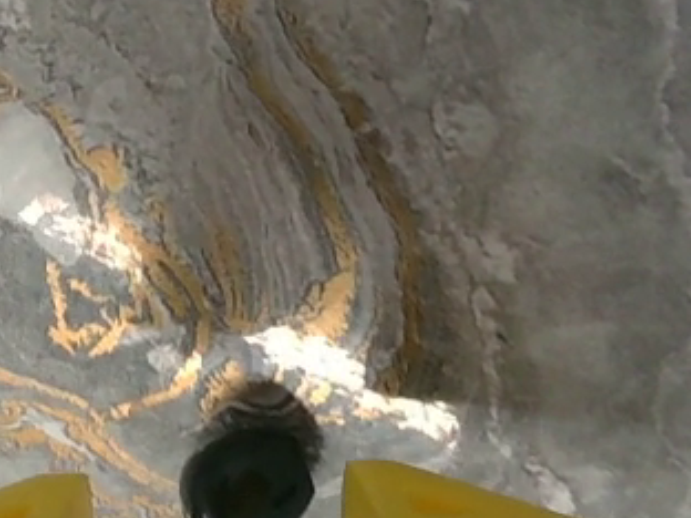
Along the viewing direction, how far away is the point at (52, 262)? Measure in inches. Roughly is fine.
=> 4 in
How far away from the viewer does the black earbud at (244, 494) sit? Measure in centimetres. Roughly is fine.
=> 11 cm
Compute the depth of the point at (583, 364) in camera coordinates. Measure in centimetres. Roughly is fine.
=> 10 cm
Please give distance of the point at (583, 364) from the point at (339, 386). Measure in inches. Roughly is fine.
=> 1 in
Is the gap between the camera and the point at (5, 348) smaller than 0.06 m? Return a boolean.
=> false
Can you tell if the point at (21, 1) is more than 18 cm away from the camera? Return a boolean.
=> false
